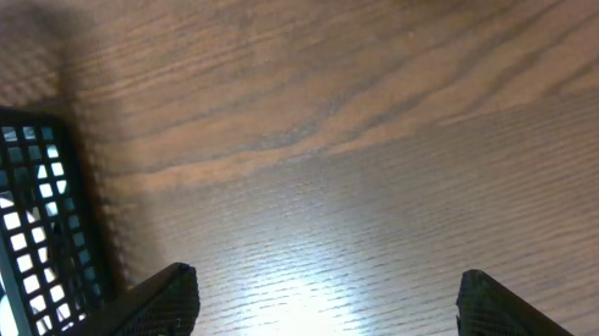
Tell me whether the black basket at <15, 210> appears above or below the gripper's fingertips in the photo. The black basket at <15, 210> appears above the gripper's fingertips in the photo.
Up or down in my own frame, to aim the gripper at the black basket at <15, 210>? Move down.
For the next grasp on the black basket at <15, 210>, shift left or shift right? Left for the black basket at <15, 210>.
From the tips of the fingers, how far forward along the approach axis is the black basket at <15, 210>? Looks like 0.111 meters.
